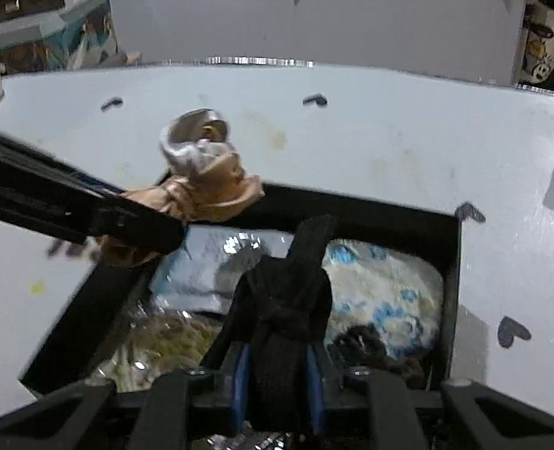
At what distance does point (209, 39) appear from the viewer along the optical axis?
1.20m

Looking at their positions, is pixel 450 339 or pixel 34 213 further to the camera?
pixel 450 339

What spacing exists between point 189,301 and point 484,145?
1.068 ft

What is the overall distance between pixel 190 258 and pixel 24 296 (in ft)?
0.51

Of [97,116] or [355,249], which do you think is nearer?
[355,249]

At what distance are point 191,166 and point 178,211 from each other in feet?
0.08

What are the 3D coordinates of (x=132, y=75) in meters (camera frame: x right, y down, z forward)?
(-0.204, -0.213, 0.596)

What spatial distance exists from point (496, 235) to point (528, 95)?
27.2 cm

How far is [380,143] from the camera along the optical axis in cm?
42.9

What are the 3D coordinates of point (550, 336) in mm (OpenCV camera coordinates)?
(185, 74, 260)

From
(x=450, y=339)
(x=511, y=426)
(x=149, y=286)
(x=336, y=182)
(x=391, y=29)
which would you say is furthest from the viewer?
(x=391, y=29)

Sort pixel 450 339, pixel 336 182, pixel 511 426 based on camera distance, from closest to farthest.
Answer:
1. pixel 511 426
2. pixel 450 339
3. pixel 336 182

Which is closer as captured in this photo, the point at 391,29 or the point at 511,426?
the point at 511,426

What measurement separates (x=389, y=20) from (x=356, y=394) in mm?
1136

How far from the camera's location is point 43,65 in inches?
38.81

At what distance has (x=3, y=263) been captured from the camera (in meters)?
0.35

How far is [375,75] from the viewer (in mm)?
533

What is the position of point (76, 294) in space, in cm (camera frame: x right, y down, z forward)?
(-11.1, 3.8, 23.2)

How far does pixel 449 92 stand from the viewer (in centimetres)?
49.4

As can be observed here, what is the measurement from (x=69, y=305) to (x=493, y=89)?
0.51 metres

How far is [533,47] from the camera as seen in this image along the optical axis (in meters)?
1.01

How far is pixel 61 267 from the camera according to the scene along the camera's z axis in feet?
1.13

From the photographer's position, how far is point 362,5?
40.78 inches
